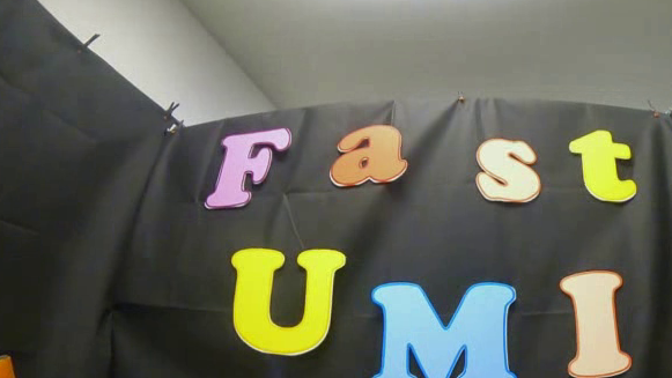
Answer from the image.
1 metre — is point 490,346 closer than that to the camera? yes
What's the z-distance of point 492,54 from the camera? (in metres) 2.174
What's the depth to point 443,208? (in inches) 39.2
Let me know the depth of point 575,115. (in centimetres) 109.0
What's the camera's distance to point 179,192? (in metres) 1.302
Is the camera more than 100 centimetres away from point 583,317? no
